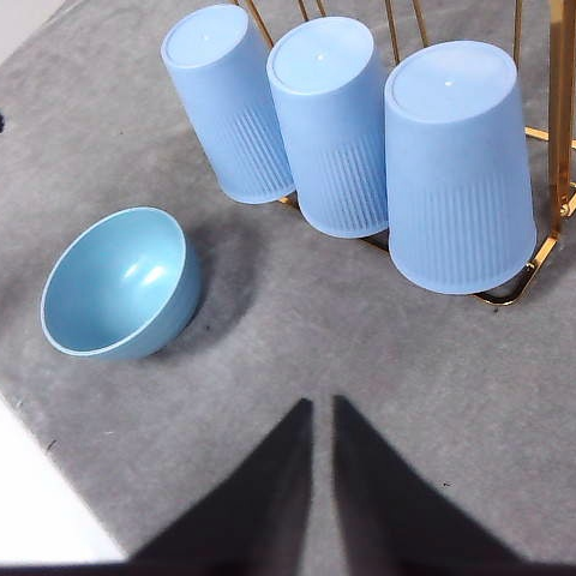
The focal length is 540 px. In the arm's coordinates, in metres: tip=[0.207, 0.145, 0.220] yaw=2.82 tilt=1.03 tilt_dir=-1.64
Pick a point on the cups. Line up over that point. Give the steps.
Cups: at (459, 162)
Where the gripper would land: (470, 553)
Offset right in the image: about 0.037 m (measured in the arm's xy plane; from this camera angle, the point appears left of the landing spot)
Offset up in the image: about 0.132 m
Image right, in the arm's axes = (cos(yaw), sin(yaw)) = (cos(2.82), sin(2.82)) = (-0.949, 0.316)
Image up, in the arm's axes = (-sin(yaw), cos(yaw)) = (-0.316, -0.949)
Move = offset right * image right + offset up * image up = 0.037 * (-0.949, 0.316) + 0.132 * (-0.316, -0.949) = (-0.077, -0.114) m
New position = tip + move = (0.207, 0.145) + (-0.077, -0.114) = (0.130, 0.031) m
Length of the move = sqrt((-0.077)^2 + (-0.114)^2) = 0.138 m
Lined up before the move (within 0.02 m)? 0.138 >= 0.02, so no
